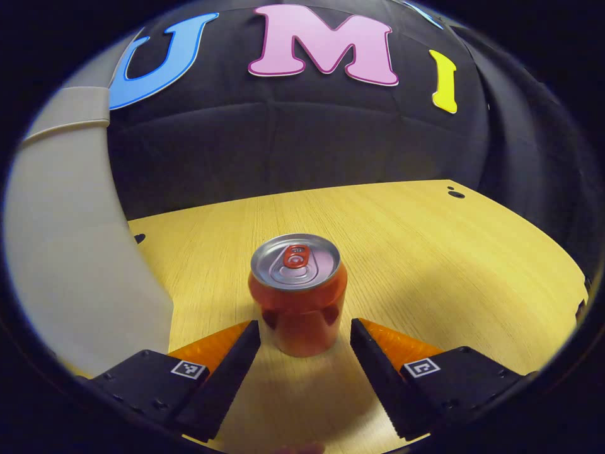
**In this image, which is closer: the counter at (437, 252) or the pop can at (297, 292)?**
the pop can

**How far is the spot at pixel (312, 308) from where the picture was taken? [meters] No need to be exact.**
0.11 m

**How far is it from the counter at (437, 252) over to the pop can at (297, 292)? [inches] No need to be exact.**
11 in

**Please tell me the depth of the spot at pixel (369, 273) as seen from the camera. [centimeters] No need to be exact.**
25 cm

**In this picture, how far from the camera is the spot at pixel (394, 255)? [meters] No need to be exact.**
0.27 m

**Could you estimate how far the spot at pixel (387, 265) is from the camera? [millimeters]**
255 mm

